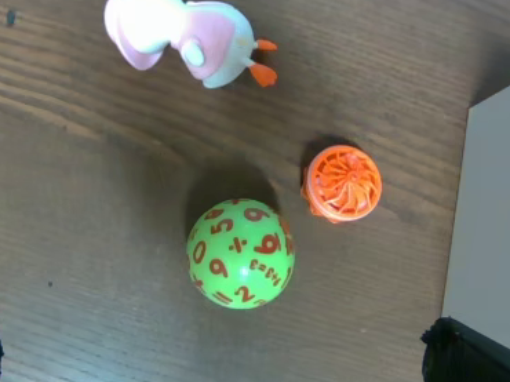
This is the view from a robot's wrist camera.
breadth of the green numbered ball = 6.0cm
depth to the green numbered ball = 24.5cm
